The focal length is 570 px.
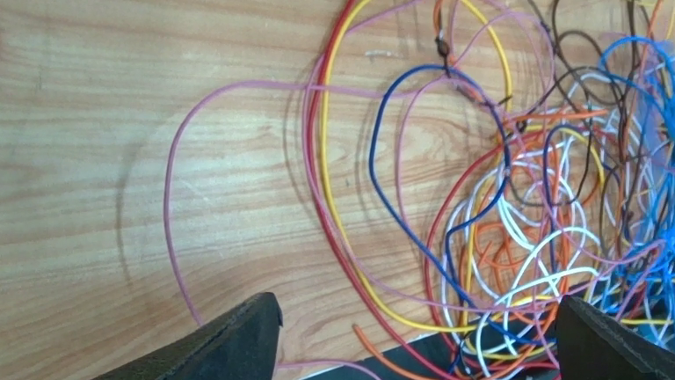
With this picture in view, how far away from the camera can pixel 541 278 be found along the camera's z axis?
0.25 metres

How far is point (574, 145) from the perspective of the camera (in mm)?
292

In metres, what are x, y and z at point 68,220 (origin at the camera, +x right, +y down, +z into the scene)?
(-0.074, 0.009, 0.170)

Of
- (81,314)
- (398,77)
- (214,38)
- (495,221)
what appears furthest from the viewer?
(495,221)

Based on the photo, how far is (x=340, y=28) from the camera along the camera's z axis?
0.22m

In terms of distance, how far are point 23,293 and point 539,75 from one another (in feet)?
0.78

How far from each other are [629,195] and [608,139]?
37 millimetres

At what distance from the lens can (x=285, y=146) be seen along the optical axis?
8.15 inches

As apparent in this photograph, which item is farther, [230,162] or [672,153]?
[672,153]

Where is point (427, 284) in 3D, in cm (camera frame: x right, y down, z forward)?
(3.8, 4.0, 23.8)

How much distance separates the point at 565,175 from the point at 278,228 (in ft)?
0.54

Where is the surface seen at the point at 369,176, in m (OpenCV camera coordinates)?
(0.013, -0.005, 0.225)

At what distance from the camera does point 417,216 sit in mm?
238

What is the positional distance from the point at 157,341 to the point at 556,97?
8.71 inches

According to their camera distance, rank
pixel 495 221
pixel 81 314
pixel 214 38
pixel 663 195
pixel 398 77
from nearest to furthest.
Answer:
1. pixel 81 314
2. pixel 214 38
3. pixel 398 77
4. pixel 495 221
5. pixel 663 195

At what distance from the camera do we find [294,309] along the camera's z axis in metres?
0.21

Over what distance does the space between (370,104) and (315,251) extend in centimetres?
6.2

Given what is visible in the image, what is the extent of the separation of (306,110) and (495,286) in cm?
11.8

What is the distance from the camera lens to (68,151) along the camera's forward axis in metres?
0.17

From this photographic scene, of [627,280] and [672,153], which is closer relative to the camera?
[627,280]

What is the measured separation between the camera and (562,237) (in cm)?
27.8

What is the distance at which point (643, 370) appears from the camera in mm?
85

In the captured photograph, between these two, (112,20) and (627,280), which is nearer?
(112,20)
